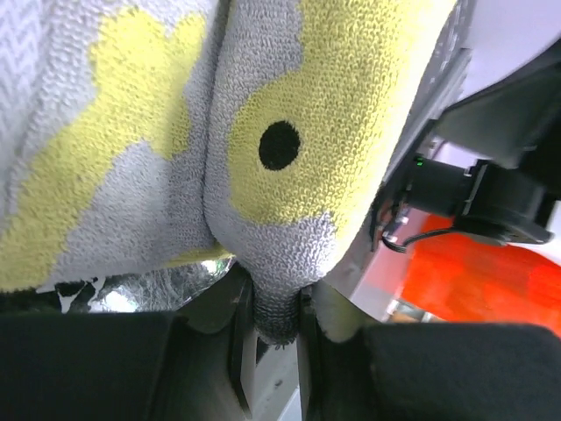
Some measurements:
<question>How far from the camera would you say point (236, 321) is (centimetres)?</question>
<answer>It's roughly 7.4 centimetres from the lens.</answer>
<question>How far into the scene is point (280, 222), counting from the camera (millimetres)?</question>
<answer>Approximately 98 millimetres.</answer>
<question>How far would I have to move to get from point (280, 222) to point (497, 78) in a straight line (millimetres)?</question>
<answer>Straight line: 643 millimetres.</answer>
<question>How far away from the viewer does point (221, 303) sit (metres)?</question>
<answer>Looks like 0.086 metres.</answer>
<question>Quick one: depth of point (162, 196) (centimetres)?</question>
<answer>10.5 centimetres, roughly.</answer>
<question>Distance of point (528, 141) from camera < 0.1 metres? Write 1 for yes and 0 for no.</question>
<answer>0</answer>
